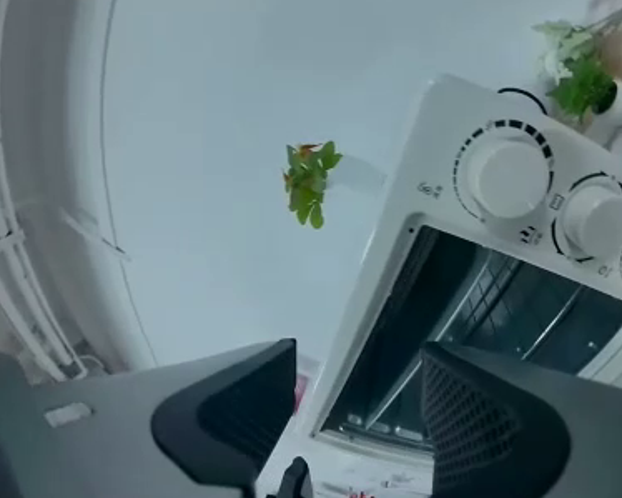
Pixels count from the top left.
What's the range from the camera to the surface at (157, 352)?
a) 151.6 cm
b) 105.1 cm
a
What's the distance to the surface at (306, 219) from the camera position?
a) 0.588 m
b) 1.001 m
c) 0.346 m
c
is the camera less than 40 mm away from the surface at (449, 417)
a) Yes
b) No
b
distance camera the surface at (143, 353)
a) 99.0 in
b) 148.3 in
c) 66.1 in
c
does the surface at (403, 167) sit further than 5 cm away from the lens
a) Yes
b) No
a
